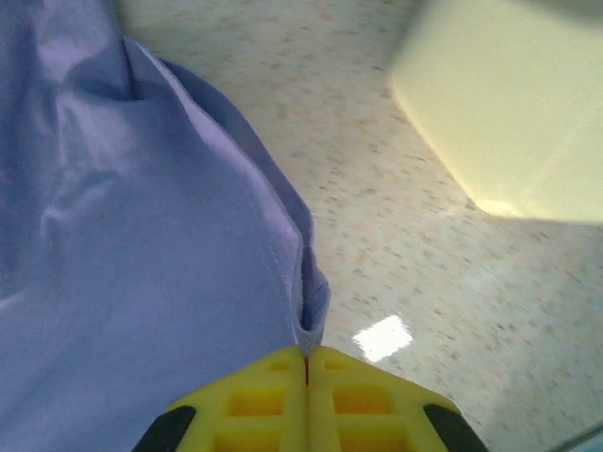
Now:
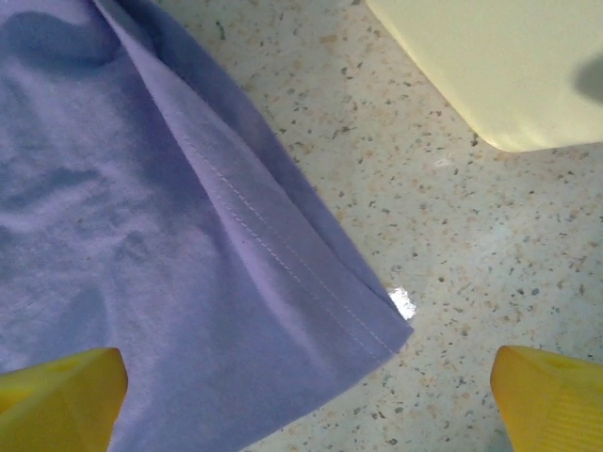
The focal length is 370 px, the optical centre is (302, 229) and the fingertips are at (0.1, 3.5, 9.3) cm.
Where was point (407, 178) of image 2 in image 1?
[415, 231]
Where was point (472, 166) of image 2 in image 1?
[466, 225]
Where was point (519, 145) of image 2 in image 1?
[503, 212]
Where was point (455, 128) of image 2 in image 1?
[454, 195]
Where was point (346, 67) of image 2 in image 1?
[373, 143]
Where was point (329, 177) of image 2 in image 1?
[355, 226]
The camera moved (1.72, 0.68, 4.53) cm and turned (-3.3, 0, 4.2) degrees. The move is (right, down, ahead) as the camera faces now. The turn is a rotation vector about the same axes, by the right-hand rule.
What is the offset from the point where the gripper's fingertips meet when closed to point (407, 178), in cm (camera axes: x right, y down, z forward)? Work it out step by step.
In image 1: (415, 231)
Lens distortion: small
Corrected for the turn = (415, 231) rotated by (3.3, 0, -4.2) degrees = (414, 201)
Parallax in y = 201 - 178 = 23 px
Pixels from centre = 201 - 229 = -28 px
Depth = (focal length · move down - pixels from centre · move ahead) / parallax = (370 · 0.68 - (-28) · 4.53) / 23 = (251.6 - (-126.84)) / 23 = 378.44 / 23 = 16.5 cm
Right of the camera = (x - centre x) · depth / focal length = (407 - 302) · 16.5 / 370 = 4.7 cm
Down from the camera = (y - centre y) · depth / focal length = (178 - 229) · 16.5 / 370 = -2.3 cm
From the fingertips = (right, down, depth) - fingertips = (4.7, -2.3, 16.5) - (0.1, 3.5, 9.3) = (4.6, -5.8, 7.2) cm
Between the fingers? no
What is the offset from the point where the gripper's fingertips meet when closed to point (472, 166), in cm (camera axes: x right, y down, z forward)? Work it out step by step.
In image 1: (466, 225)
Lens distortion: small
Corrected for the turn = (466, 225) rotated by (3.3, 0, -4.2) degrees = (465, 192)
Parallax in y = 192 - 166 = 26 px
Pixels from centre = 192 - 229 = -37 px
Depth = (focal length · move down - pixels from centre · move ahead) / parallax = (370 · 0.68 - (-37) · 4.53) / 26 = (251.6 - (-167.61)) / 26 = 419.21 / 26 = 16.1 cm
Right of the camera = (x - centre x) · depth / focal length = (472 - 302) · 16.1 / 370 = 7.4 cm
Down from the camera = (y - centre y) · depth / focal length = (166 - 229) · 16.1 / 370 = -2.7 cm
From the fingertips = (right, down, depth) - fingertips = (7.4, -2.7, 16.1) - (0.1, 3.5, 9.3) = (7.3, -6.2, 6.8) cm
Between the fingers? no
